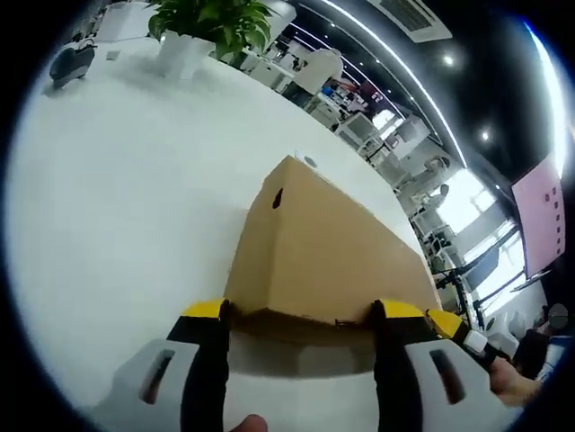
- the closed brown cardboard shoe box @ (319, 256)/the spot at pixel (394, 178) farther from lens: spot at pixel (394, 178)
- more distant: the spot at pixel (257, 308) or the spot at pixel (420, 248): spot at pixel (420, 248)
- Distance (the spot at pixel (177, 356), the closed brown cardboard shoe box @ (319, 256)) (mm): 96
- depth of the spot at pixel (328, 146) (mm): 679
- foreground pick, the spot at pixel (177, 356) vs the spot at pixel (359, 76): spot at pixel (177, 356)
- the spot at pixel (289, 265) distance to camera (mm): 99
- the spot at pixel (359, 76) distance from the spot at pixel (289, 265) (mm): 6943
